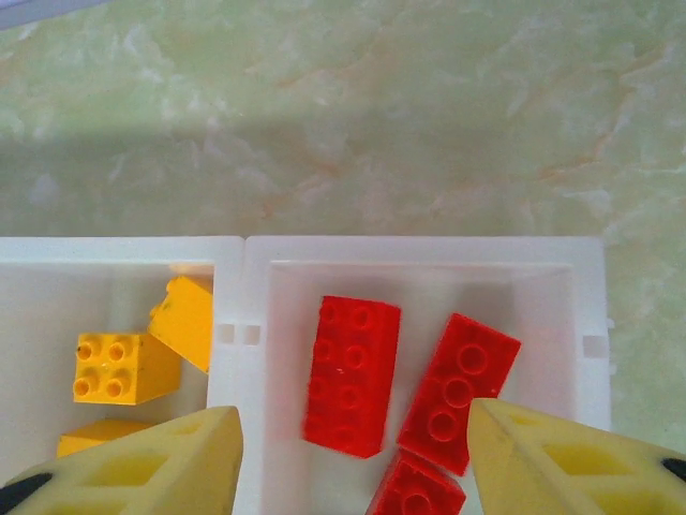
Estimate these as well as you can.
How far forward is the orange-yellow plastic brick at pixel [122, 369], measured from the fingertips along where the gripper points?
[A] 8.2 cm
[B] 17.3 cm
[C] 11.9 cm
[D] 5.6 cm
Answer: [A] 8.2 cm
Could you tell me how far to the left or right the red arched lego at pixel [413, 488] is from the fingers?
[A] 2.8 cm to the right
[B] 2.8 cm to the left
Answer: [A] 2.8 cm to the right
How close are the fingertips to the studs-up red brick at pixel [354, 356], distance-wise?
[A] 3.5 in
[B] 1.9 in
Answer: [A] 3.5 in
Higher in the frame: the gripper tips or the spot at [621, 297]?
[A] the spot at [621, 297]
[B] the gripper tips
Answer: [A] the spot at [621, 297]
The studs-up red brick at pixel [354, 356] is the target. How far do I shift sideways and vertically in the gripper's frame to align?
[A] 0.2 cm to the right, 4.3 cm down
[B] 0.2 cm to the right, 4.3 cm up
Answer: [A] 0.2 cm to the right, 4.3 cm down
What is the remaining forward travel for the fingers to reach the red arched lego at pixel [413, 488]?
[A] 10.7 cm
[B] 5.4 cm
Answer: [B] 5.4 cm
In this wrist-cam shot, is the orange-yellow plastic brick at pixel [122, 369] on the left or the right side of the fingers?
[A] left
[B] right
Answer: [A] left
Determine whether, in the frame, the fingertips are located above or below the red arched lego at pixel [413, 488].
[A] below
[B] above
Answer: [B] above
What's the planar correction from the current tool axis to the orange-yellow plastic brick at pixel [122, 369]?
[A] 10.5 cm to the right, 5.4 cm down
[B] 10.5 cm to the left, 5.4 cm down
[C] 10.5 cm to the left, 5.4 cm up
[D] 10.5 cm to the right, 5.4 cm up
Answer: [B] 10.5 cm to the left, 5.4 cm down
